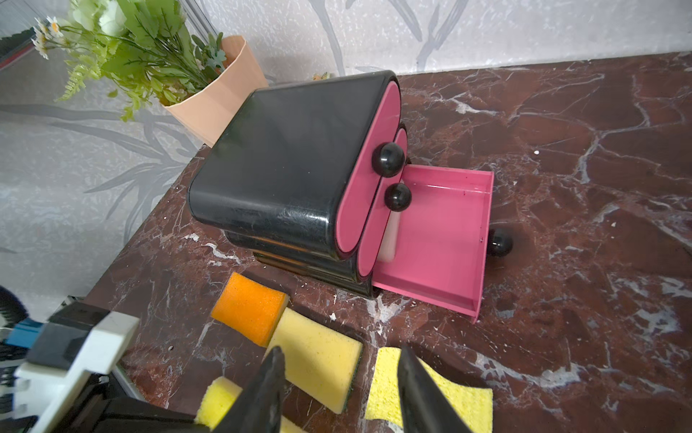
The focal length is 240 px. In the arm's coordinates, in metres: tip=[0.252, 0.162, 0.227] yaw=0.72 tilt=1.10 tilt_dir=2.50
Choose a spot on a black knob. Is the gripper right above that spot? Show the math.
Black knob: pixel (387, 155)
Going straight down, the gripper lands at: (413, 382)
Error right in the image ~ 0.023 m (measured parallel to the ground, though from here the point appears left of the landing spot)
Error up in the image ~ 0.155 m
Image right, in the arm's axes = (cos(yaw), sin(yaw)) = (cos(0.72), sin(0.72)) = (0.752, 0.659)
Image up, in the arm's axes = (-sin(yaw), cos(yaw)) = (-0.659, 0.752)
Move = error right * image right + error up * image up = 0.023 * (0.752, 0.659) + 0.155 * (-0.659, 0.752) = (-0.085, 0.132) m
New position = tip + move = (0.252, 0.162) + (-0.085, 0.132) = (0.167, 0.294) m
Distance to move = sqrt((-0.085)**2 + 0.132**2) = 0.157 m
Lined up (within 0.02 m)? 0.157 >= 0.02, so no
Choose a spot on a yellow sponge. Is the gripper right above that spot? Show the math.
Yellow sponge: pixel (469, 400)
Going straight down, the gripper lands at: (413, 382)
Error right in the image ~ 0.051 m
Error up in the image ~ -0.014 m
Image right, in the arm's axes = (cos(yaw), sin(yaw)) = (cos(0.72), sin(0.72)) = (0.752, 0.659)
Image up, in the arm's axes = (-sin(yaw), cos(yaw)) = (-0.659, 0.752)
Move = error right * image right + error up * image up = 0.051 * (0.752, 0.659) + (-0.014) * (-0.659, 0.752) = (0.048, 0.023) m
New position = tip + move = (0.252, 0.162) + (0.048, 0.023) = (0.300, 0.185) m
Distance to move = sqrt(0.048**2 + 0.023**2) = 0.053 m
Lined up (within 0.02 m)? 0.053 >= 0.02, so no
